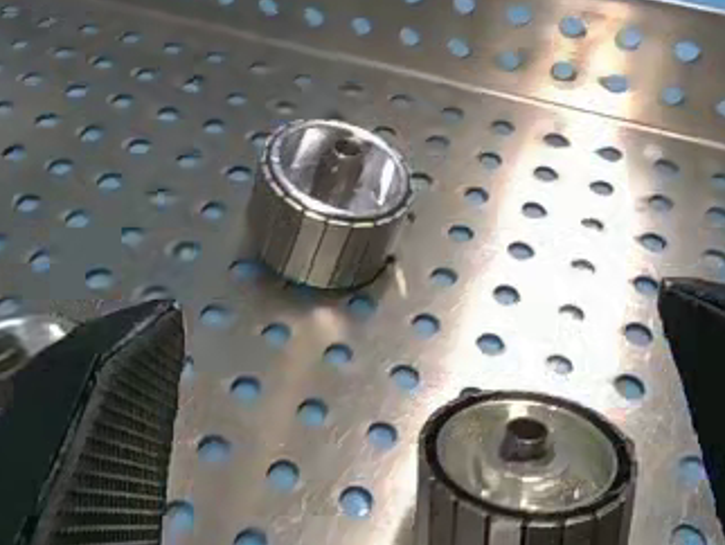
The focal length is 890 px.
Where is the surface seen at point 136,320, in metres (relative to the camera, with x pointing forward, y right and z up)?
(0.095, -0.024, -0.005)

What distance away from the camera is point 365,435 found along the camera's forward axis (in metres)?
0.188

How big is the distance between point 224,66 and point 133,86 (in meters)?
0.028

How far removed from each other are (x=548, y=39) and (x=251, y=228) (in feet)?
0.341

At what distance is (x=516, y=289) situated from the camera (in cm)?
21.8

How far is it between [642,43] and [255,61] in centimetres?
11.6

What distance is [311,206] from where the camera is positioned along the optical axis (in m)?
0.205

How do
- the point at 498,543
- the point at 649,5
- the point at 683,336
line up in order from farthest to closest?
1. the point at 649,5
2. the point at 498,543
3. the point at 683,336

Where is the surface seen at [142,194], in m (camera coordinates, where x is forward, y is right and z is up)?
(0.234, -0.059, 0.021)

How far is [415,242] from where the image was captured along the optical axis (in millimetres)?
227

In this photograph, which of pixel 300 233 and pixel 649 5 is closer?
pixel 300 233

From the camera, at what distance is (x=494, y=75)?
0.265 metres

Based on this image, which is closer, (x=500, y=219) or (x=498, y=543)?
(x=498, y=543)

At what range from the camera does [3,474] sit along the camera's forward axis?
0.070 metres

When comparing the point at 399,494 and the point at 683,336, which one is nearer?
the point at 683,336

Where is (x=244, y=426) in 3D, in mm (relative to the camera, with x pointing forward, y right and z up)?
(188, -25, -32)

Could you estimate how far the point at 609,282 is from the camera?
219mm

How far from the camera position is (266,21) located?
0.908ft

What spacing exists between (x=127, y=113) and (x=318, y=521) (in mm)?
138

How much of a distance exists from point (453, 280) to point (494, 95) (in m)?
0.075

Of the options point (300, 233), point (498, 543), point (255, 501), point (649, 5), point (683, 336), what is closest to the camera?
point (683, 336)

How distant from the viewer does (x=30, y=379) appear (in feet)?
0.268

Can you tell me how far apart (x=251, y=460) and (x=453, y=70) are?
141 mm
